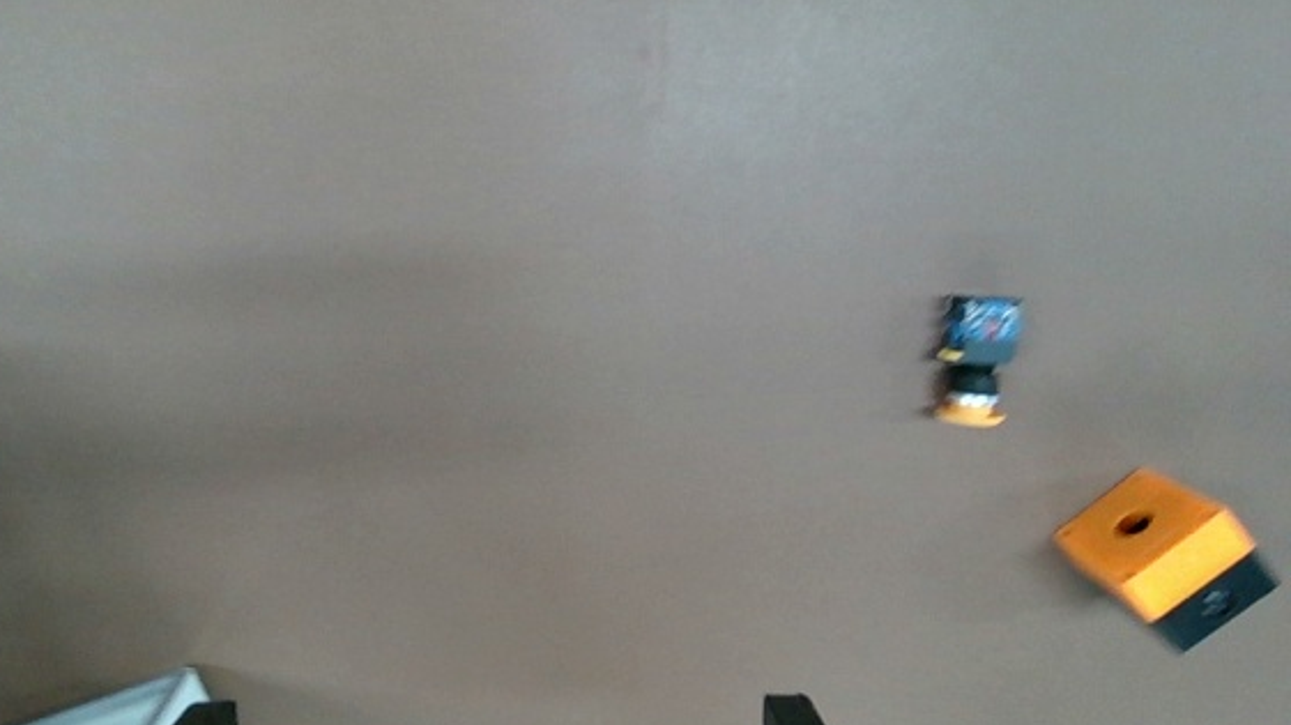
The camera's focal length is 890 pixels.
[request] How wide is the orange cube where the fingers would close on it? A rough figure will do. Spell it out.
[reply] eight centimetres
